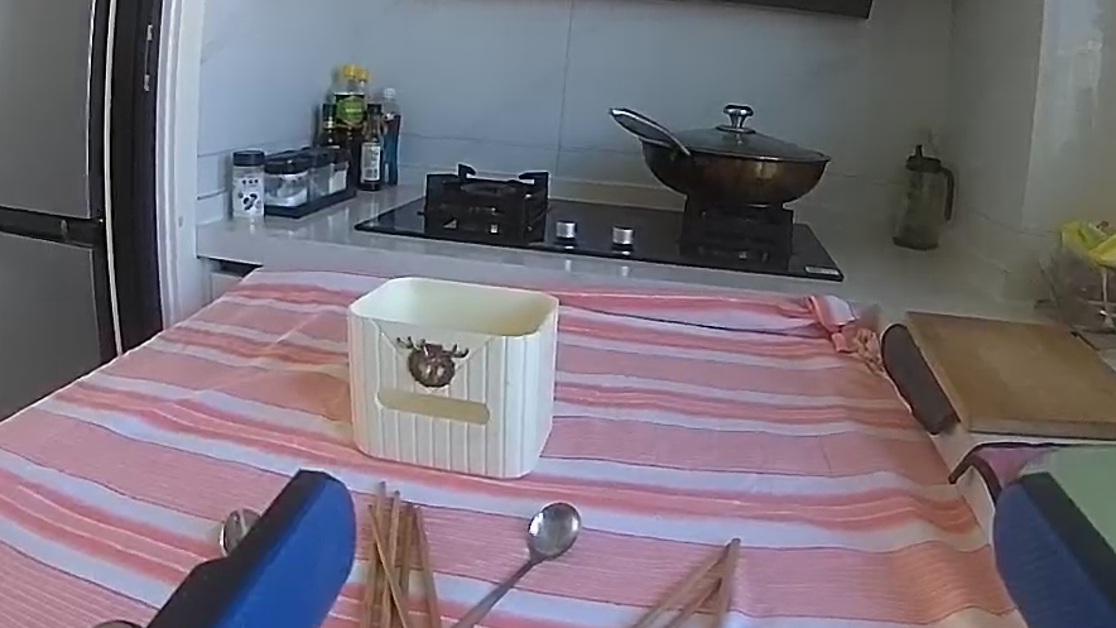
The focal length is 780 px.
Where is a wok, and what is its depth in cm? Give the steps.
Location: (716, 166)
Edge pixels: (643, 152), (827, 157)
Apparent size = √((827 − 643)² + (157 − 152)²) = 184 px
Physical size ≈ 29.7 cm
Depth = focal length × physical size / apparent size = 780 × 29.7 / 184 = 125.9 cm
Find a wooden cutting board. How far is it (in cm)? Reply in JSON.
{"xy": [1010, 377], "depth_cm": 69.7}
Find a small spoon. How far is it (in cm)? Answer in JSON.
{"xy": [554, 526], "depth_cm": 50.6}
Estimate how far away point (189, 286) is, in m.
1.04
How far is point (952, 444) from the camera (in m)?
0.64
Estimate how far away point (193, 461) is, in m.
0.53
